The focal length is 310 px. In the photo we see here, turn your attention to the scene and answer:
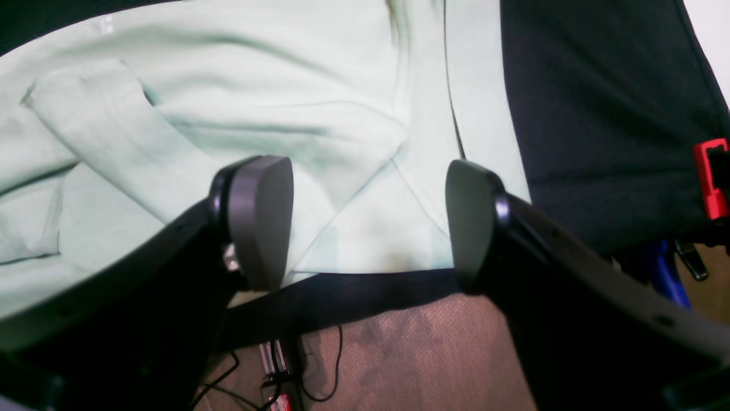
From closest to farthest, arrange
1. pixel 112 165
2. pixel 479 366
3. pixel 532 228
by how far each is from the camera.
pixel 532 228 < pixel 112 165 < pixel 479 366

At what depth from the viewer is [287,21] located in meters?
0.203

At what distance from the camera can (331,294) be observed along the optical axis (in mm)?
204

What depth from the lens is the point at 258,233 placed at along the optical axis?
0.259 feet

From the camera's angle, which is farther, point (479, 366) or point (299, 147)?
point (479, 366)

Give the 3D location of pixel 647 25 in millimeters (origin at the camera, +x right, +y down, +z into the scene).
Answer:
(205, -132, 224)

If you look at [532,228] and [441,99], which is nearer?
[532,228]

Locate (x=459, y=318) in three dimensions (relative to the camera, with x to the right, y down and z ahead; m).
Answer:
(0.267, 0.321, 0.894)

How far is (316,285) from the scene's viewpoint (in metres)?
0.203

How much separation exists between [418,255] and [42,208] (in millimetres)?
231

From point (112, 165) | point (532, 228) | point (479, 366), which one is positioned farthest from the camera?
point (479, 366)

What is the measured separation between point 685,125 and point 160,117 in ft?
1.166

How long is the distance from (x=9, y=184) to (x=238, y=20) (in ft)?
0.571

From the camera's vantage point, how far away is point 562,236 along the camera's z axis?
69 millimetres

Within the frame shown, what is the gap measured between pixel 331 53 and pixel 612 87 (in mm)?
200

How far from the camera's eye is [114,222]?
0.182 meters

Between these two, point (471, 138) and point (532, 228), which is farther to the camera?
point (471, 138)

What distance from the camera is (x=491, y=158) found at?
0.213 m

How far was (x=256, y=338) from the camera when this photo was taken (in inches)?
7.97

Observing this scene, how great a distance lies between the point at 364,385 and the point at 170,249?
3.079ft

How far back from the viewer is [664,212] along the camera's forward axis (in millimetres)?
224

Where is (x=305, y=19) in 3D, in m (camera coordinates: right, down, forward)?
(-0.040, -0.122, 0.204)
